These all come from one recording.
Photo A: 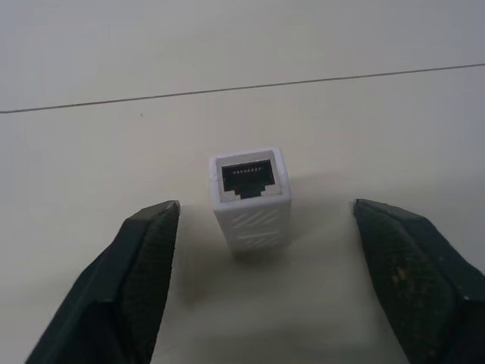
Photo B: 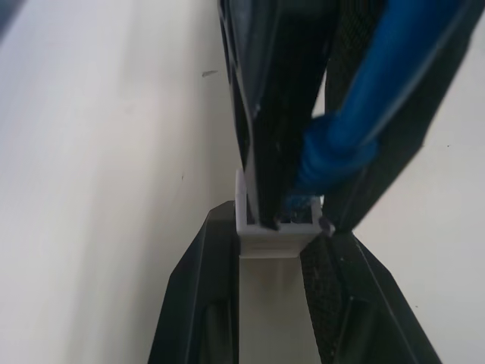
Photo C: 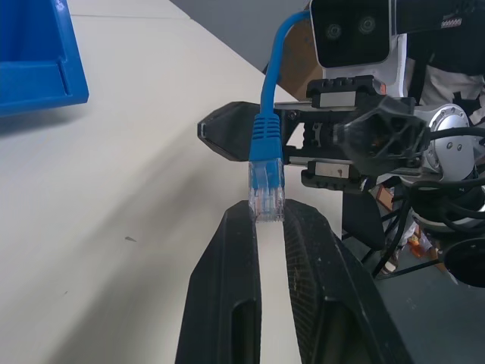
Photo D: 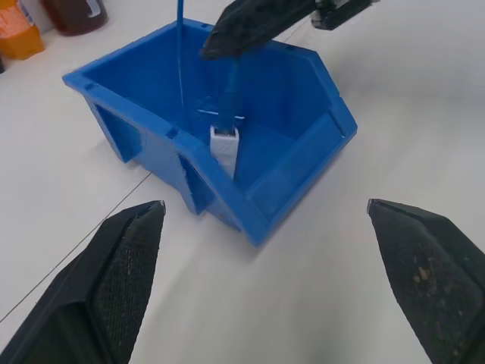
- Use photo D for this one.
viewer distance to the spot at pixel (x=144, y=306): 8 centimeters
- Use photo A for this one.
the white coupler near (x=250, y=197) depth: 8 centimeters
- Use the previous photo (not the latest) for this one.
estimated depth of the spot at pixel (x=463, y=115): 25 centimeters
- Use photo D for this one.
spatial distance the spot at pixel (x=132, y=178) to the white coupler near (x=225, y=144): 11 centimeters
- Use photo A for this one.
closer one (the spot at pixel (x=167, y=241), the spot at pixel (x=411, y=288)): the spot at pixel (x=411, y=288)
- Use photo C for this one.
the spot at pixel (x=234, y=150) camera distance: 17 centimeters
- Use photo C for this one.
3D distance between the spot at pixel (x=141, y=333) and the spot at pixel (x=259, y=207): 11 centimeters
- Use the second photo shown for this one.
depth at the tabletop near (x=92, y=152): 12 centimeters
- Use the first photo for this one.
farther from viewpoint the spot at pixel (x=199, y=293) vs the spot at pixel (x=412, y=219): the spot at pixel (x=199, y=293)
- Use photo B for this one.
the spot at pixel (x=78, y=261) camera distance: 10 centimeters
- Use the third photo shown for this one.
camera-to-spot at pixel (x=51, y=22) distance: 19 centimeters
